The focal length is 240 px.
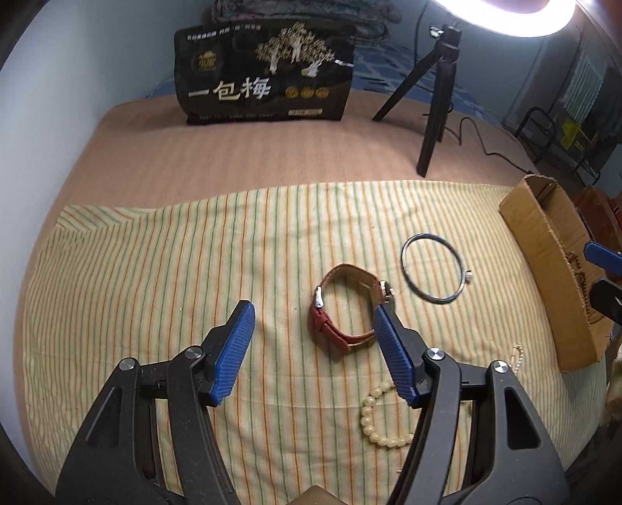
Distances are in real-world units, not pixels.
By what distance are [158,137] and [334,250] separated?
0.296m

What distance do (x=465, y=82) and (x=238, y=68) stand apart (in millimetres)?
1780

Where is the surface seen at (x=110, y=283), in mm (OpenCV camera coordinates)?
(-180, 35, 157)

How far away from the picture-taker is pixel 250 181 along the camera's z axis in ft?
0.771

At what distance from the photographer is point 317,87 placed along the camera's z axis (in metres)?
0.264

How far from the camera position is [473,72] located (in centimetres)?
106.1

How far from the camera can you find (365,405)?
5.36 inches

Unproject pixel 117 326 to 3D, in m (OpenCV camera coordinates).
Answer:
(-0.160, 0.067, 0.141)

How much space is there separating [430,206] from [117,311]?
12.74 inches

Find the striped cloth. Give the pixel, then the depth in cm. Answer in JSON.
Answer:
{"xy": [155, 272], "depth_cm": 17.0}

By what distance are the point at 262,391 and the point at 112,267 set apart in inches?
6.77

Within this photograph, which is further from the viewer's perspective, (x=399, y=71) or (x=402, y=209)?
(x=399, y=71)

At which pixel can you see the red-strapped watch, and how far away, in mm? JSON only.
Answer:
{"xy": [345, 306], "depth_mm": 176}

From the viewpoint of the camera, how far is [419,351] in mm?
74

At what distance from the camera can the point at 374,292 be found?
0.564ft

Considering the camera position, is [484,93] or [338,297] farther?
[484,93]

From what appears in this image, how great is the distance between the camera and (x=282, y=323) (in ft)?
0.540

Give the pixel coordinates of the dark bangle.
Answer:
[432,267]

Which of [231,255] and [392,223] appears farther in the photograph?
[392,223]

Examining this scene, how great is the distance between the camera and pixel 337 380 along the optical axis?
0.478 feet
